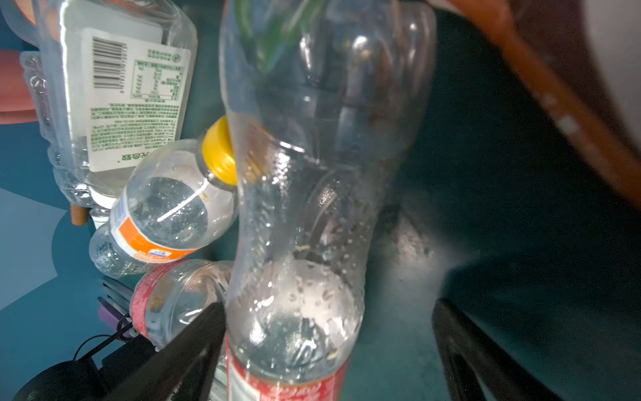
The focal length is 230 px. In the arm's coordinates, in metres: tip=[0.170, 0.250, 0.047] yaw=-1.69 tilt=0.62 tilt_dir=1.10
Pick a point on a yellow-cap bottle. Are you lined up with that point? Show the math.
Yellow-cap bottle: at (174, 208)
Where the gripper would land, going straight down: (355, 267)
Error right in the image ≈ -0.090 m
Error up in the image ≈ 0.028 m
Image right, in the arm's axes = (cos(yaw), sin(yaw)) = (cos(-1.69), sin(-1.69)) = (-0.119, -0.993)
Image up, in the arm's axes = (-sin(yaw), cos(yaw)) = (0.993, -0.119)
Move = error right × image right + error up × image up = -0.090 × (-0.119, -0.993) + 0.028 × (0.993, -0.119) = (0.039, 0.086) m
New position = tip + move = (0.170, 0.250) + (0.039, 0.086) = (0.209, 0.336) m
Distance to move = √(0.039² + 0.086²) = 0.094 m
Lined up (within 0.02 m)? 0.094 ≥ 0.02, so no
